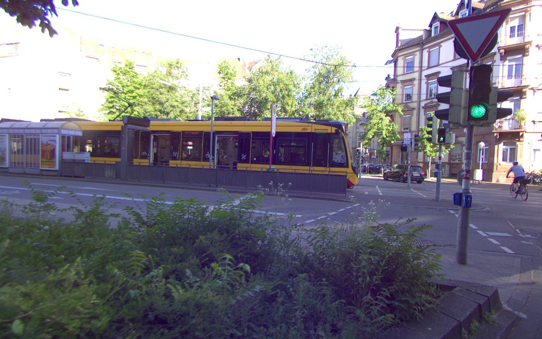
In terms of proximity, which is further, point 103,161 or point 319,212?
point 103,161

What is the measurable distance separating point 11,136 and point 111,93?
20.7 metres

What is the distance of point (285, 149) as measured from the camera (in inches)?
663

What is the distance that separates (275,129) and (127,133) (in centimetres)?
912

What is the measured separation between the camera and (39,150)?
1633 centimetres

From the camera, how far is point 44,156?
53.1 ft

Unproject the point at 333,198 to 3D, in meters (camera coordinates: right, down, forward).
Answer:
(2.38, 1.06, 11.17)

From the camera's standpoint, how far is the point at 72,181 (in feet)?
44.1

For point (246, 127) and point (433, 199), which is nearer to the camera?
point (433, 199)

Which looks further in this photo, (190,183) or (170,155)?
(170,155)

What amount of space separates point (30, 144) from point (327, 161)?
16456 mm

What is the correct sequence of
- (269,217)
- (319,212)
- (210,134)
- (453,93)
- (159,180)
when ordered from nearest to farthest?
(453,93) < (269,217) < (319,212) < (159,180) < (210,134)

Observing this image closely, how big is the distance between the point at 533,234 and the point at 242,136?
38.2ft

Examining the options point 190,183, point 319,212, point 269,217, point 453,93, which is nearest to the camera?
point 453,93

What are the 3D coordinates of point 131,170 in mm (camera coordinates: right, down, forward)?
(-6895, 53, 14537)

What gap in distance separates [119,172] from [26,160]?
650 cm

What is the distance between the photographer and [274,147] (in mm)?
14635

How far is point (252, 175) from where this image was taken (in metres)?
12.7

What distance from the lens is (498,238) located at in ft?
20.7

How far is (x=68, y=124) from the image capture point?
16549 millimetres

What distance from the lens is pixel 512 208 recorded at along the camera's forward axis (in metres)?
9.84

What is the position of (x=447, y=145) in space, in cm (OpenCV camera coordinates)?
(1749, -226, 2883)

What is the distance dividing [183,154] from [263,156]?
581cm
